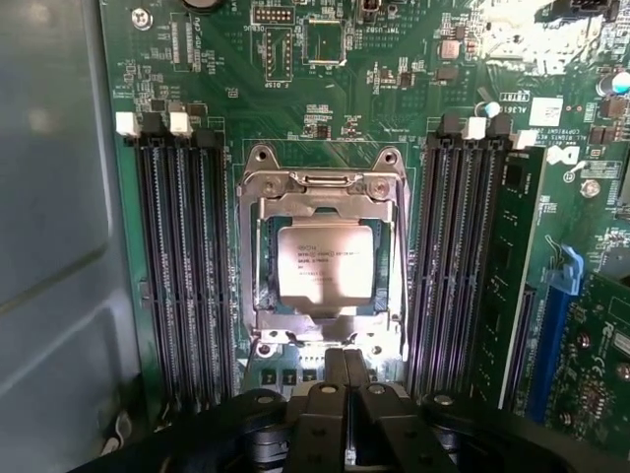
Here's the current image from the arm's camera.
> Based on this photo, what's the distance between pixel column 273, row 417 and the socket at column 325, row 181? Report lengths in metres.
0.101 metres
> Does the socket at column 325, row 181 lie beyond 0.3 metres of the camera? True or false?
false
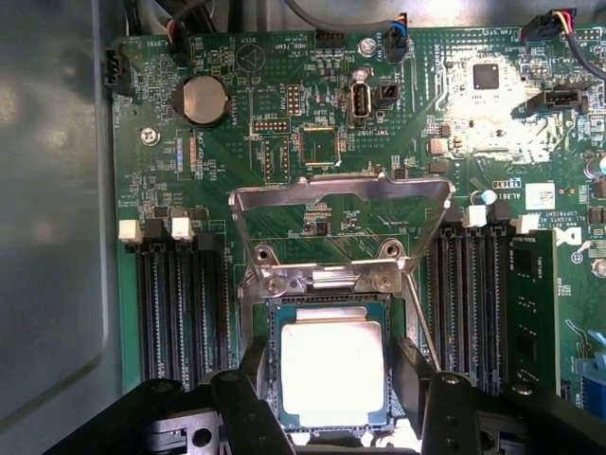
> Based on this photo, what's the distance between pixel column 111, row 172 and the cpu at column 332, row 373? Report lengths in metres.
0.126 metres
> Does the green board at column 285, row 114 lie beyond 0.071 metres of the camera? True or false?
true
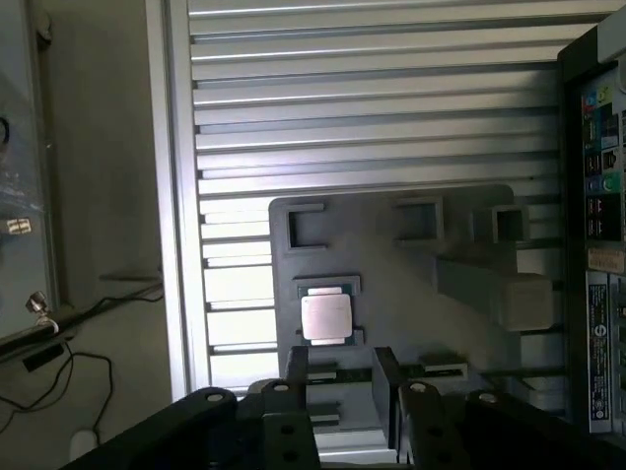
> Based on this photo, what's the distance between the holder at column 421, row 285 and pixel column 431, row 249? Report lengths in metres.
0.032 metres
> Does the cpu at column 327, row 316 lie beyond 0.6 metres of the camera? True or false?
false
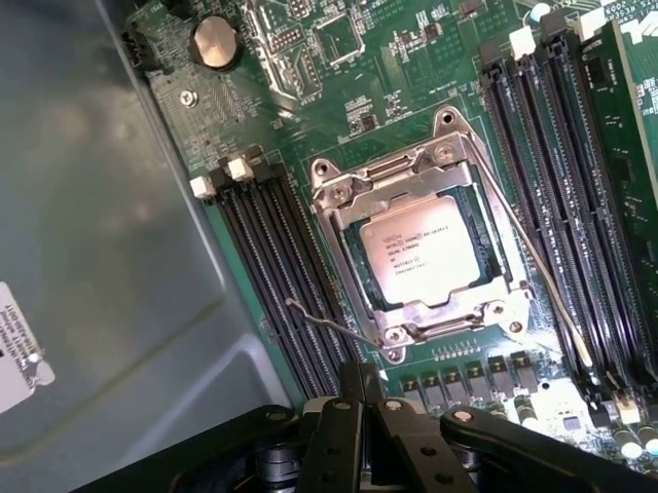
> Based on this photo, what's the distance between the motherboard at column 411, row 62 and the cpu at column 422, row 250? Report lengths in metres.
0.076 metres
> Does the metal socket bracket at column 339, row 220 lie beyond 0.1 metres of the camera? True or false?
true
